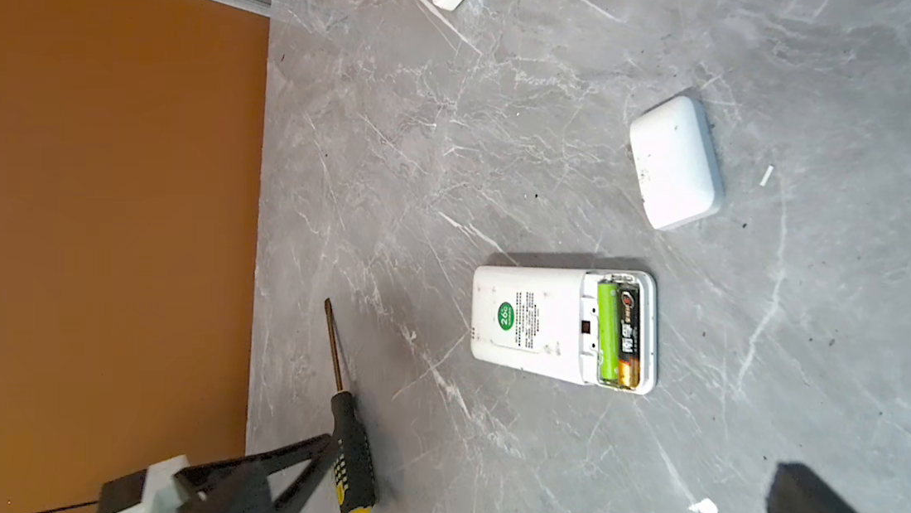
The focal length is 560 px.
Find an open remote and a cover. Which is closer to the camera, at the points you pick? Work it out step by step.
Open remote: pixel (560, 325), depth: about 29.1 cm
Cover: pixel (676, 162), depth: about 25.7 cm
Compare the depths: 25.7 < 29.1
Closer: cover
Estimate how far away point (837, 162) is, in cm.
21.6
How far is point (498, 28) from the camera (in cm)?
39.2
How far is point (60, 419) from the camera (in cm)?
60.8
